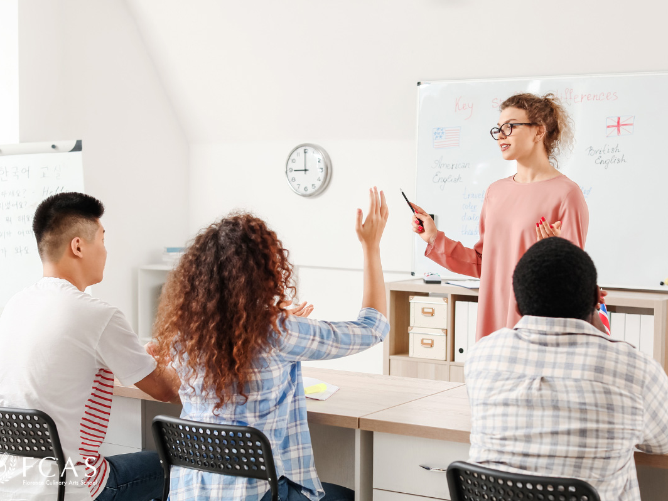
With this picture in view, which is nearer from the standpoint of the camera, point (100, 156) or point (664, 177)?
point (664, 177)

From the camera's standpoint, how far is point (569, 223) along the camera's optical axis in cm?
201

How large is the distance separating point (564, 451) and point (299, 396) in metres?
0.62

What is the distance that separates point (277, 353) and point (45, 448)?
60 cm

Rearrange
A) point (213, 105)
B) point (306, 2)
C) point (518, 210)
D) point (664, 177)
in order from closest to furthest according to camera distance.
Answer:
point (518, 210), point (664, 177), point (306, 2), point (213, 105)

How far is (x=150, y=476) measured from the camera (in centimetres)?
189

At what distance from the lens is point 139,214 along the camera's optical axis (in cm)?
468

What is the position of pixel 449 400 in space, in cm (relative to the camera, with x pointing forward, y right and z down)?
(187, 31, 40)

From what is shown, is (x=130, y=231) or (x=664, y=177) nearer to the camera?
(x=664, y=177)

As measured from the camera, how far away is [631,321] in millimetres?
3288

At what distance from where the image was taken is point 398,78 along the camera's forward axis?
161 inches

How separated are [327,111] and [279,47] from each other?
492 mm

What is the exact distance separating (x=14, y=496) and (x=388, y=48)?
3.14 metres

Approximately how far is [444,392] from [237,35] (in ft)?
10.1

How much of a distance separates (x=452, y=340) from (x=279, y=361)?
233cm

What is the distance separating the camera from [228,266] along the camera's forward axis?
1.50m

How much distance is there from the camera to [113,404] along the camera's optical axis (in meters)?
2.20

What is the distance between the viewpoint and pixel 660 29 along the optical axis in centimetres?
337

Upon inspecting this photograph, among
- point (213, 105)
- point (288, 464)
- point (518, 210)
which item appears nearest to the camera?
point (288, 464)

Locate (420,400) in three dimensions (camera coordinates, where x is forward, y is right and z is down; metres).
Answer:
(1.86, 0.23, 0.40)

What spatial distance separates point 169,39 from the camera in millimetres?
4584

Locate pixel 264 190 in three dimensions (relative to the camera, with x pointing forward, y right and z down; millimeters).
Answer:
(4801, -479, -414)

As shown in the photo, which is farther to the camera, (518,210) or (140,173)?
(140,173)
